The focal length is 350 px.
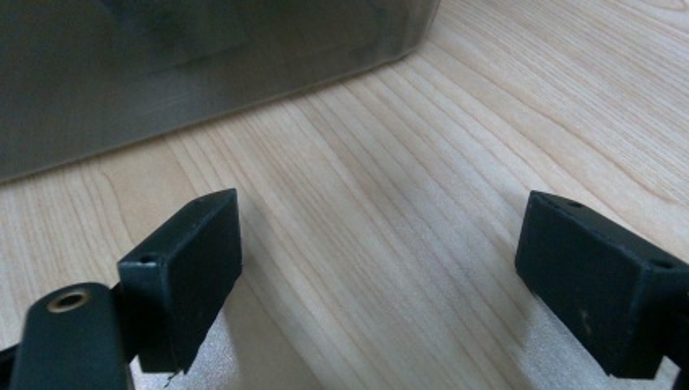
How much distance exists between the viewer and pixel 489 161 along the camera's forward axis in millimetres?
117

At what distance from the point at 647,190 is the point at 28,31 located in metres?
0.18

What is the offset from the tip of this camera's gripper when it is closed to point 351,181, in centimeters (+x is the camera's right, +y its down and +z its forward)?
(-0.6, -1.1, 0.2)

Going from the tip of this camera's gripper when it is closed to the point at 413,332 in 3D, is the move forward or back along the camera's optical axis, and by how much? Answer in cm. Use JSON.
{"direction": "back", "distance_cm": 1.9}

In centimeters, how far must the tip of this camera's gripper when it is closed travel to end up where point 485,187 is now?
3.7

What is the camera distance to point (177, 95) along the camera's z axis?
11.3cm

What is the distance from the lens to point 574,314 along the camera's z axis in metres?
0.07

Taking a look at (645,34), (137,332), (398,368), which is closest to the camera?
(137,332)

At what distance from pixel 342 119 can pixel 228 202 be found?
5.9cm

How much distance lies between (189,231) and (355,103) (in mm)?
81

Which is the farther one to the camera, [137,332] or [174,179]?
[174,179]

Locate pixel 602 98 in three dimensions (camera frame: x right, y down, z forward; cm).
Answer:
(9.6, -3.6, 13.0)

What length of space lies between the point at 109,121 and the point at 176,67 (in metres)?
0.03

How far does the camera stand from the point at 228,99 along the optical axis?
0.400 feet

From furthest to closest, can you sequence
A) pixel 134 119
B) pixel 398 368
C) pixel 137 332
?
pixel 134 119 > pixel 398 368 > pixel 137 332

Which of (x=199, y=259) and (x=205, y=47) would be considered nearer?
(x=199, y=259)

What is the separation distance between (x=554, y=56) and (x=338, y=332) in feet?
0.44

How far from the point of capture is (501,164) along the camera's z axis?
0.12 meters

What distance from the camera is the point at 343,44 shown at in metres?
0.12

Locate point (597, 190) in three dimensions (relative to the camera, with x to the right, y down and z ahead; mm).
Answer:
(81, -1, 112)

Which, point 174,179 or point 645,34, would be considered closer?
point 174,179

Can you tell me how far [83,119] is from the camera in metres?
0.11

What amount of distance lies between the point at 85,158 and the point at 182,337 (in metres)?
0.09

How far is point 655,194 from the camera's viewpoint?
0.366 feet

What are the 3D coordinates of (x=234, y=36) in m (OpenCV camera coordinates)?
(-0.032, -0.047, 0.104)

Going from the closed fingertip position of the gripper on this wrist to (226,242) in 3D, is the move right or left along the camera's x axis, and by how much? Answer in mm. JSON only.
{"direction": "left", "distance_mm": 35}

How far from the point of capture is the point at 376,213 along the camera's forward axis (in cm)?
10.9
